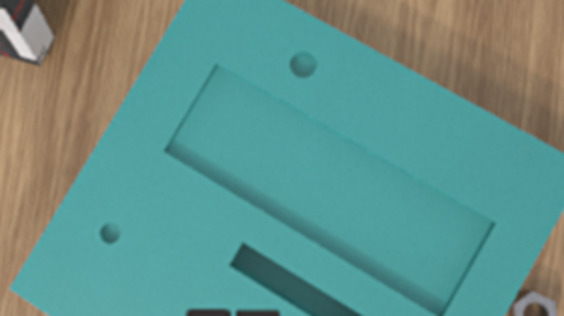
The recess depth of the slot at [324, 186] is 0.5 cm.
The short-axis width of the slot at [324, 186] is 5.1 cm.
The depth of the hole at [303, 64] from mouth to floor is 0.5 cm.
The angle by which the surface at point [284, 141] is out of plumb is 90 deg.
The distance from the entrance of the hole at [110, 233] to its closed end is 0.4 cm.
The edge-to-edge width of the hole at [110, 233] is 1.0 cm.
